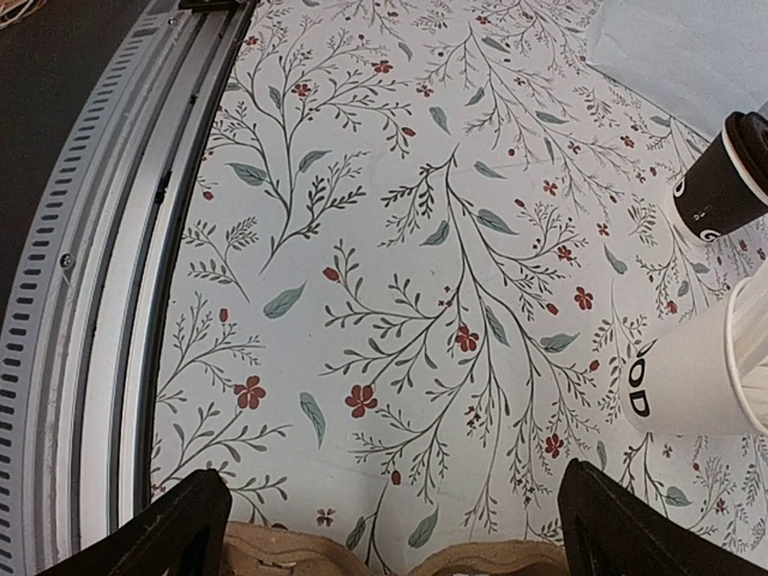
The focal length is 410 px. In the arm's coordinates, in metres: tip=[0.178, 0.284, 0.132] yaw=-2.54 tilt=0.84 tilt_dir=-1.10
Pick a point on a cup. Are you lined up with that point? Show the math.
Cup: pixel (681, 384)
Spot straight below the gripper: (357, 468)
Offset right in the picture ≈ 0.171 m
Offset up in the picture ≈ 0.028 m
Picture right, in the arm's axes = (cos(yaw), sin(yaw)) = (cos(-2.54), sin(-2.54)) = (-0.824, -0.566)
Picture up, in the arm's axes = (-sin(yaw), cos(yaw)) = (0.566, -0.824)
Move = offset right × picture right + offset up × picture up = 0.171 × (-0.824, -0.566) + 0.028 × (0.566, -0.824) = (-0.125, -0.120) m
Goal = tip + move = (0.178, 0.284) + (-0.125, -0.120) = (0.053, 0.164) m
Distance to move = √((-0.125)² + (-0.120)²) = 0.173 m
Lined up (within 0.02 m)? 0.173 ≥ 0.02, so no
